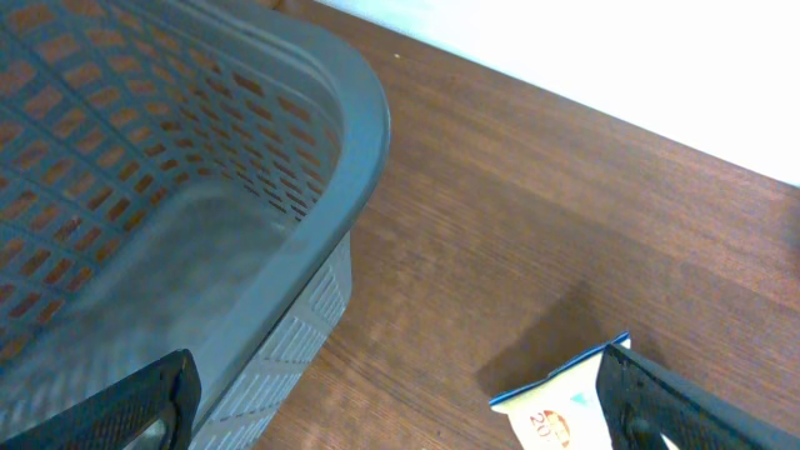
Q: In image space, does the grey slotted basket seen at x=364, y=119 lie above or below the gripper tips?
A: above
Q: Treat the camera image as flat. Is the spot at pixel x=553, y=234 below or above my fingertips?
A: above
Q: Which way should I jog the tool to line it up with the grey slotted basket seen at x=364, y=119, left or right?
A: left
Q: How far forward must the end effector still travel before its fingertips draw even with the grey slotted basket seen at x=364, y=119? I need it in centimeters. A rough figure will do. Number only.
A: 10
